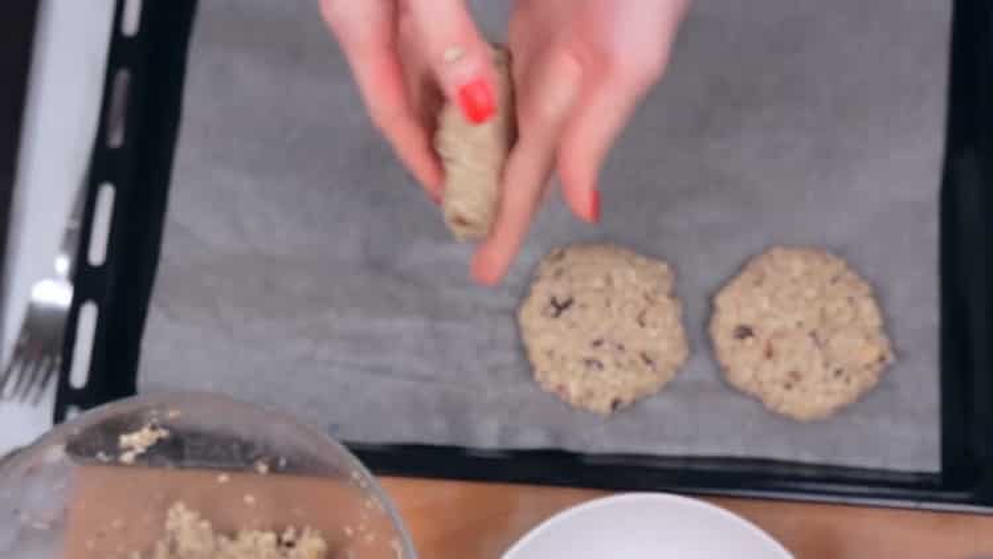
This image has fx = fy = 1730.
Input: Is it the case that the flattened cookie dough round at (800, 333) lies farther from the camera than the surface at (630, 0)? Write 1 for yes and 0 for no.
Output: 1
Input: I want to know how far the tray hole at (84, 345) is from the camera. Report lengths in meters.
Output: 0.733
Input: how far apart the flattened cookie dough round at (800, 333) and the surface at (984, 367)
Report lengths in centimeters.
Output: 7.6
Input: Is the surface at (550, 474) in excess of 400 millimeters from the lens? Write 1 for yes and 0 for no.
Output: 1
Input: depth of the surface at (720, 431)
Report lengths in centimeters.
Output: 71.3
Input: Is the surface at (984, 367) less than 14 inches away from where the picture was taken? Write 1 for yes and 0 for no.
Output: 0
